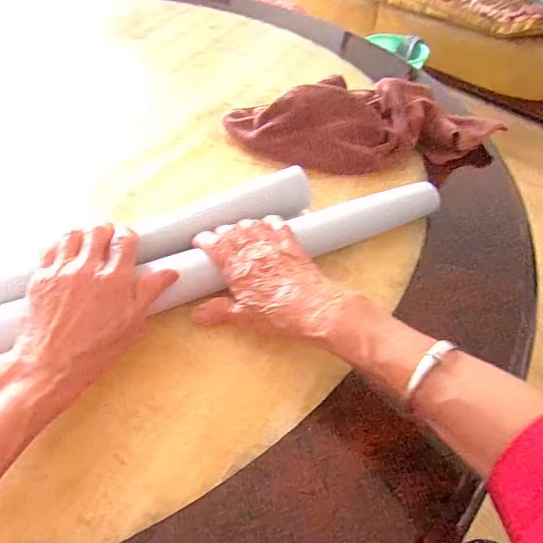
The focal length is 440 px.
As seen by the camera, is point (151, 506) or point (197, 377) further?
point (197, 377)

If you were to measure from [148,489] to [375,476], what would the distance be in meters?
0.159

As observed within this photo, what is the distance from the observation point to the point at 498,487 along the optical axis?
24.5cm

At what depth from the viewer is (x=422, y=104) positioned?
1.889 ft

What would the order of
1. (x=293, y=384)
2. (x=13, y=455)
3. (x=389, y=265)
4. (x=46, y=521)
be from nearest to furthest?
(x=13, y=455) < (x=46, y=521) < (x=293, y=384) < (x=389, y=265)

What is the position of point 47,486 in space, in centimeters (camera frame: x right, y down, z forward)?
(-14.7, 14.2, 29.1)

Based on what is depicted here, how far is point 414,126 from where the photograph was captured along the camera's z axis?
1.808 ft

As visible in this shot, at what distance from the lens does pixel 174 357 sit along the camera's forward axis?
363mm

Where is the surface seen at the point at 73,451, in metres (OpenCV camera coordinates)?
(-0.137, 0.125, 0.306)

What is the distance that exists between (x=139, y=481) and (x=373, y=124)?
46.4cm

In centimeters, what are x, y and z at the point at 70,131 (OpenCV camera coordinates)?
(-28.6, -20.0, 63.0)

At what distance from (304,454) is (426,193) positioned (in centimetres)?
30.5

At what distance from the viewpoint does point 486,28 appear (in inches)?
78.20

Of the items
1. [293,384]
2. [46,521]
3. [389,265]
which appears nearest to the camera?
[46,521]

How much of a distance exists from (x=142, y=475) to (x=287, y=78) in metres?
0.631

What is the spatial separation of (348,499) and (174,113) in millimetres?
558

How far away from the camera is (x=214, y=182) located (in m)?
0.511

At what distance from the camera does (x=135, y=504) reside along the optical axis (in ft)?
0.943

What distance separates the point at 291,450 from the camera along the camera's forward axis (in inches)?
12.48

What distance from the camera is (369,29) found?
95.48 inches

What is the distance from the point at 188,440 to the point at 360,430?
128 millimetres

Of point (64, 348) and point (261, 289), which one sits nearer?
point (64, 348)
